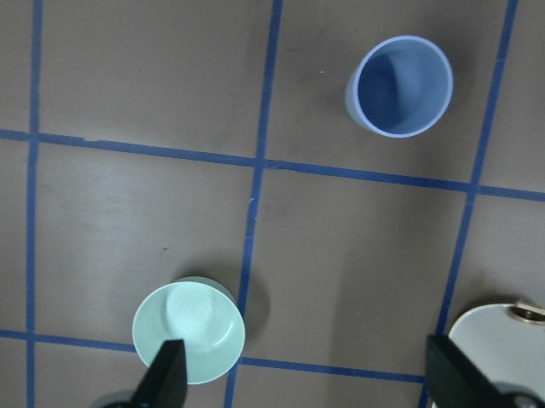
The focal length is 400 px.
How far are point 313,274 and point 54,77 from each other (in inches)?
13.86

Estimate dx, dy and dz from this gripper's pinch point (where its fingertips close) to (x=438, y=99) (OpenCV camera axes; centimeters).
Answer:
(12.5, -14.5, 17.0)

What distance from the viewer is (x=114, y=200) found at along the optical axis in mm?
440

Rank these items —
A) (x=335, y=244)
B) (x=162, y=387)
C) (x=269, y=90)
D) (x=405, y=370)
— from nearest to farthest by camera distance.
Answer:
(x=162, y=387) → (x=269, y=90) → (x=335, y=244) → (x=405, y=370)

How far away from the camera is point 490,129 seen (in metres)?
0.42

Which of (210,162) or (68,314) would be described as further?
(68,314)

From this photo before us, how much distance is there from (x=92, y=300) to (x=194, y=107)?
255mm

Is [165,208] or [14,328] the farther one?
[14,328]

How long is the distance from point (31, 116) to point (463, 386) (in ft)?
1.52

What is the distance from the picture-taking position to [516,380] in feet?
1.56

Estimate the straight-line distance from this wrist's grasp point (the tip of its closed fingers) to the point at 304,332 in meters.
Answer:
0.33

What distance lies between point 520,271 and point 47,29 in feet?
1.91

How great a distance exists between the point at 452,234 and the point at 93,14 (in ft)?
1.48

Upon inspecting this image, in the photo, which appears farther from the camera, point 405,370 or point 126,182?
point 405,370

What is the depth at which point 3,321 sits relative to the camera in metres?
0.47

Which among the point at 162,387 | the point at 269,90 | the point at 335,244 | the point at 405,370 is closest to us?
the point at 162,387

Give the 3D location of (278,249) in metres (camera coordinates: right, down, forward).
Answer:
(0.005, 0.052, 0.450)

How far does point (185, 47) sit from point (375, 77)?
19.9cm

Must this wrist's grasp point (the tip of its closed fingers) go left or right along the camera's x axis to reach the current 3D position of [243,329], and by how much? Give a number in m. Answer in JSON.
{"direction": "left", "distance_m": 0.045}

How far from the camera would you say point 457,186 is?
0.44 meters

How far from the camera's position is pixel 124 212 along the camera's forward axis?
44.2 centimetres

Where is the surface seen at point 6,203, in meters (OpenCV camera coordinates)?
(-0.299, -0.001, 0.441)

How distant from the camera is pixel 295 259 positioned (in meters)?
0.45

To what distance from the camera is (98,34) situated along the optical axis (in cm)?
40.6

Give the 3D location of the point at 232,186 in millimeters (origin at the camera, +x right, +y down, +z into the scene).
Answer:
(-47, -19, 437)

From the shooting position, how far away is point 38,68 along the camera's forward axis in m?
0.41

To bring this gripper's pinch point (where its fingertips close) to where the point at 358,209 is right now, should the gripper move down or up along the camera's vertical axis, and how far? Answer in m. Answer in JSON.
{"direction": "up", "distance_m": 0.052}
